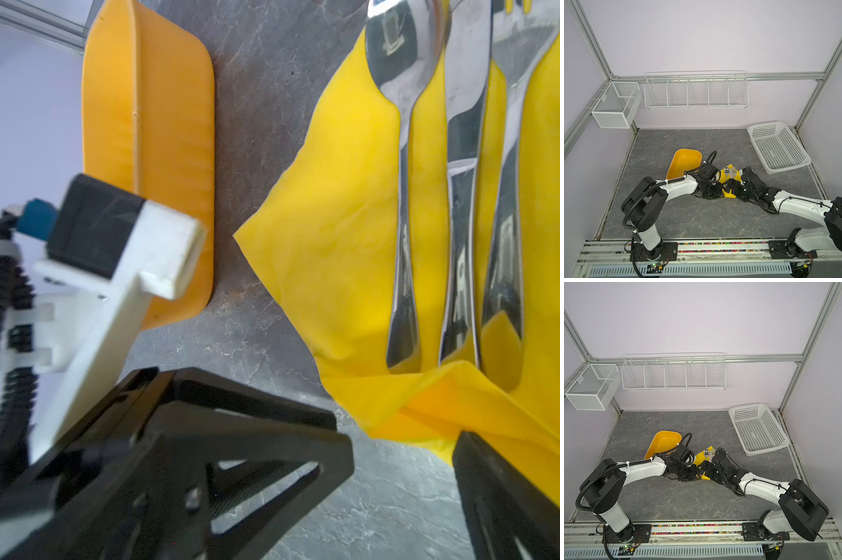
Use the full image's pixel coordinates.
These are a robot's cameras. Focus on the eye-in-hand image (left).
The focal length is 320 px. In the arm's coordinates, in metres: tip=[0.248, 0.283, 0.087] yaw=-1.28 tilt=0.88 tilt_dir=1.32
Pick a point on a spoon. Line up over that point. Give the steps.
Spoon: pixel (402, 73)
Going straight down, the gripper lands at: (404, 388)
Offset right in the image ≈ -0.007 m
Offset up in the image ≈ 0.127 m
Image right, in the arm's axes = (cos(yaw), sin(yaw)) = (cos(-1.28), sin(-1.28)) = (0.287, -0.958)
Image up, in the arm's axes = (-sin(yaw), cos(yaw)) = (0.958, 0.287)
Move = offset right × image right + offset up × image up = -0.007 × (0.287, -0.958) + 0.127 × (0.958, 0.287) = (0.120, 0.043) m
Target = tip + move = (0.248, 0.283) + (0.120, 0.043) = (0.368, 0.326) m
Length of the move = √(0.120² + 0.043²) = 0.127 m
Lined up before the move (within 0.02 m)? 0.127 ≥ 0.02, so no
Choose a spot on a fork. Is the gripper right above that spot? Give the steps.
Fork: pixel (521, 47)
Going straight down, the gripper lands at: (404, 388)
Offset right in the image ≈ 0.036 m
Offset up in the image ≈ 0.123 m
Image right, in the arm's axes = (cos(yaw), sin(yaw)) = (cos(-1.28), sin(-1.28)) = (0.287, -0.958)
Image up, in the arm's axes = (-sin(yaw), cos(yaw)) = (0.958, 0.287)
Move = offset right × image right + offset up × image up = 0.036 × (0.287, -0.958) + 0.123 × (0.958, 0.287) = (0.128, 0.001) m
Target = tip + move = (0.248, 0.283) + (0.128, 0.001) = (0.376, 0.284) m
Length of the move = √(0.128² + 0.001²) = 0.128 m
Lined up (within 0.02 m)? 0.128 ≥ 0.02, so no
